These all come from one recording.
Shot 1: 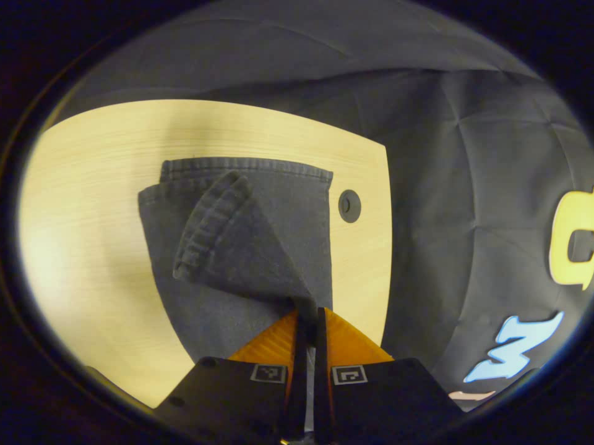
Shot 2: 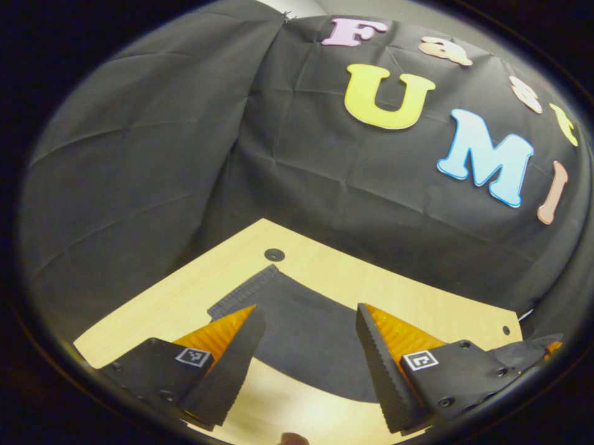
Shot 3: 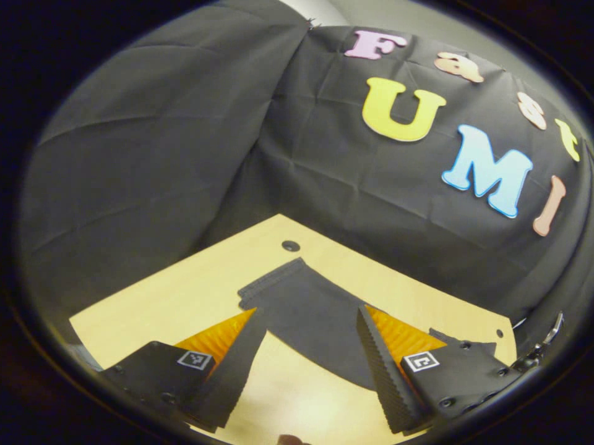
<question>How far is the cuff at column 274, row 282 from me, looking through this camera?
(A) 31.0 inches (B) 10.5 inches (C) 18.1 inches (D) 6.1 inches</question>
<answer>C</answer>
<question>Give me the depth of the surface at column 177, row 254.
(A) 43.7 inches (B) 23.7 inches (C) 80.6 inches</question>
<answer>A</answer>
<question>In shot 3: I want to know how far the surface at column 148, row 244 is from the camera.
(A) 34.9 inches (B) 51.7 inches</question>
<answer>A</answer>
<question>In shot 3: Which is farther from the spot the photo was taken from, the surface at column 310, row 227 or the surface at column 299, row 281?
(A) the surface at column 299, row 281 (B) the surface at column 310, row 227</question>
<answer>B</answer>
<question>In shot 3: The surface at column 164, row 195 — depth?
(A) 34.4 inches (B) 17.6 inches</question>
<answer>A</answer>
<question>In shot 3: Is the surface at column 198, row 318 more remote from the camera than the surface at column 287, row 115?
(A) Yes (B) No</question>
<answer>B</answer>
